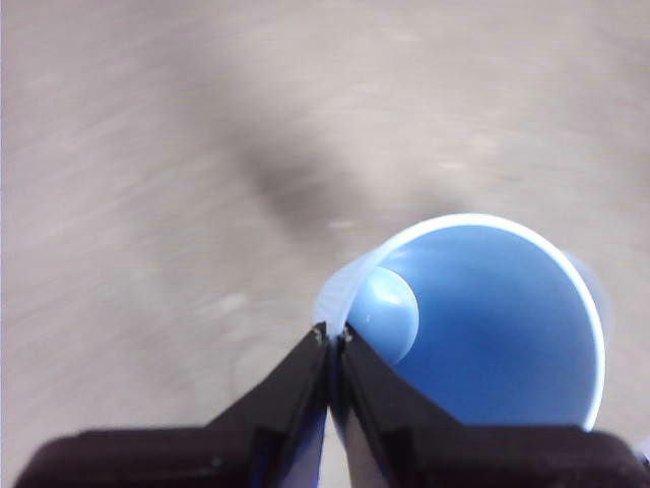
Question: How much distance separates the camera from pixel (x=41, y=47)? Roughly is fine.
Answer: 0.48 m.

Question: please estimate depth for pixel (x=614, y=351)
Roughly is fine.
Answer: 0.42 m.

Question: Find the distance between pixel (x=41, y=47) and pixel (x=355, y=289). Roughly is fine.
Answer: 0.53 m.

Question: How far is pixel (x=595, y=29) to pixel (x=176, y=398)? Roughly is fine.
Answer: 0.56 m.

Question: depth check: pixel (x=47, y=346) vs pixel (x=595, y=29), which is farther
Answer: Pixel (x=595, y=29).

Question: Depth of pixel (x=522, y=163) minus depth of pixel (x=176, y=398)? Roughly is fine.
Answer: 0.06 m.

Question: Next, the distance between pixel (x=47, y=346) and pixel (x=522, y=163). Roughly is fine.
Answer: 0.47 m.

Question: Tell me how far into the scene pixel (x=355, y=289) sits, measured from the camera. Roughly is fine.
Answer: 0.12 m.

